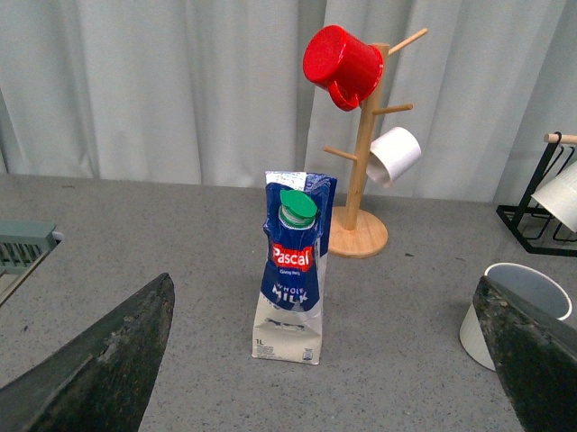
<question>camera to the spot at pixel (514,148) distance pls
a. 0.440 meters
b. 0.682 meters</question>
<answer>b</answer>
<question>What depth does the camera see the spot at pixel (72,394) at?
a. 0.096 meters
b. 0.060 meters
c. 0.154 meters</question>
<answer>b</answer>
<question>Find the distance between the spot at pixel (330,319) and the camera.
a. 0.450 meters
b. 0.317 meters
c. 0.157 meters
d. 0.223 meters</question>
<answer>a</answer>
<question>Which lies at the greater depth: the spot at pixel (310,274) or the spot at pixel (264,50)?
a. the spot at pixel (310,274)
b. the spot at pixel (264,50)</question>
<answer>b</answer>
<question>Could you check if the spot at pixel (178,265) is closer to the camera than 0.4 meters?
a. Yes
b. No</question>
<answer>b</answer>
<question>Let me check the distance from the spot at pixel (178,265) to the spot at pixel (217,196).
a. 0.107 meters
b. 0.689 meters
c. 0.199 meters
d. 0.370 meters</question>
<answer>c</answer>
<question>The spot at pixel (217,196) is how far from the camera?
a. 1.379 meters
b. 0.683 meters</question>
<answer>b</answer>
